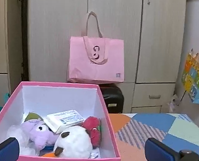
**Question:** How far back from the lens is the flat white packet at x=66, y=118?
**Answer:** 40.6 cm, roughly.

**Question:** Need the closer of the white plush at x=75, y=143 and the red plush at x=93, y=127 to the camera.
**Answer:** Going with the white plush.

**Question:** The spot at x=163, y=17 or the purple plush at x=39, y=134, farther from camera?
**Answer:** The farther one is the spot at x=163, y=17.

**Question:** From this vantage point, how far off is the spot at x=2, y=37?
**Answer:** Roughly 117.3 cm from the viewpoint.

